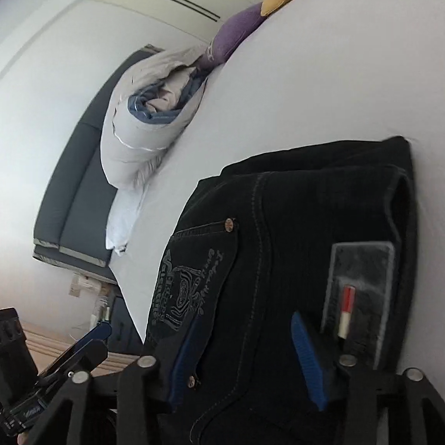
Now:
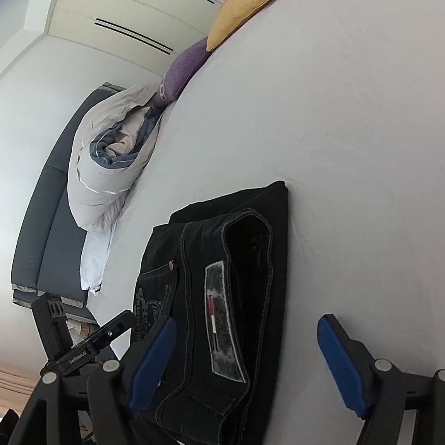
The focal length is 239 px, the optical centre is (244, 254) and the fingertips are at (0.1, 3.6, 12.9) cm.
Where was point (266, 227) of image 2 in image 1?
[408, 197]
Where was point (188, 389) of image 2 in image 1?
[247, 401]
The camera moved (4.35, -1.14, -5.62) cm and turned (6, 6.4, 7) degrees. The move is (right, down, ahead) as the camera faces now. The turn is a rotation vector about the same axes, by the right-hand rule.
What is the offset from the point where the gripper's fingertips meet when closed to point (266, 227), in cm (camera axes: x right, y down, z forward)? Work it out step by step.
Same point in image 1: (408, 197)
Lens distortion: too large to triangulate
Estimated depth ≈ 16.3 cm
Right of the camera = (x - centre x) × depth / focal length = (266 - 244) × 16.3 / 239 = 1.5 cm
Down from the camera = (y - centre y) × depth / focal length = (227 - 254) × 16.3 / 239 = -1.8 cm
From the fingertips = (right, down, depth) - fingertips = (1.5, -1.8, 16.3) - (0.1, 3.6, 12.9) = (1.4, -5.4, 3.4) cm
Between the fingers? no
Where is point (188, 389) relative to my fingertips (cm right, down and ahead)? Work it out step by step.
Same point in image 1: (247, 401)
Lens distortion: too large to triangulate
Estimated depth ≈ 16.9 cm
Right of the camera ≈ -4.6 cm
Down from the camera ≈ 11.1 cm
From the fingertips = (right, down, depth) - fingertips = (-4.6, 11.1, 16.9) - (0.1, 3.6, 12.9) = (-4.7, 7.5, 4.0) cm
Between the fingers? no
